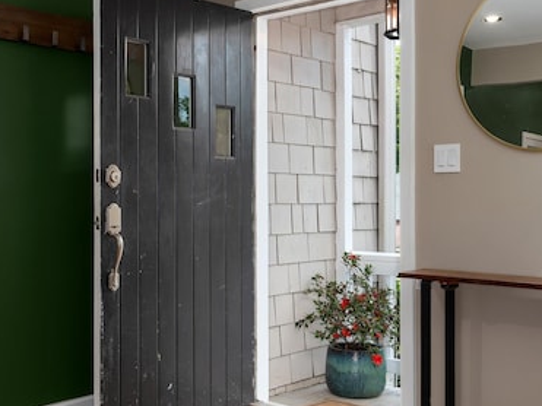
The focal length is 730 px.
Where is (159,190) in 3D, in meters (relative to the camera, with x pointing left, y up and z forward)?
(0.52, 0.06, 3.40)

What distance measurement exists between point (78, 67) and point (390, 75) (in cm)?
228

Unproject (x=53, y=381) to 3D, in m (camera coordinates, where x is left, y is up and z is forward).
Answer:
(1.03, -0.85, 3.46)

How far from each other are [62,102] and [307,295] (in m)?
1.94

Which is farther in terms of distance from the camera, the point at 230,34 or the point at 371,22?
the point at 371,22

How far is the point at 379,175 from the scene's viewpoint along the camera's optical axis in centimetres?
498

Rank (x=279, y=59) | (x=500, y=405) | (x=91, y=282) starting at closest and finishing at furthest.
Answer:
(x=500, y=405), (x=91, y=282), (x=279, y=59)

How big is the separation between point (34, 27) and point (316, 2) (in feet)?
4.49

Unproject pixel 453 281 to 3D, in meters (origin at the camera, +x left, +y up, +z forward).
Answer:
(-0.71, -0.30, 2.85)

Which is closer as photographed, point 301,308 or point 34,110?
point 34,110

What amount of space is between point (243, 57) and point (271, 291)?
4.49 ft

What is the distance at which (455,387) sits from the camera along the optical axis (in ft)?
10.2

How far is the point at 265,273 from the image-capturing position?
3975mm

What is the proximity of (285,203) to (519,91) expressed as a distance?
5.83 feet

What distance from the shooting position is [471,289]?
10.1ft

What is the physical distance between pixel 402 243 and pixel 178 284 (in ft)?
3.52

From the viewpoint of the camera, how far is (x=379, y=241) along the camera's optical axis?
4.98 metres

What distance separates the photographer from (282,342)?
438 centimetres

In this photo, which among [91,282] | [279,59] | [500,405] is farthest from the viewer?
[279,59]

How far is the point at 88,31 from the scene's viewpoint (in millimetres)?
3537

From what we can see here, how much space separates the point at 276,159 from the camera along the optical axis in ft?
14.2

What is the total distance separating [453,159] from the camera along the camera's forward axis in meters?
3.11
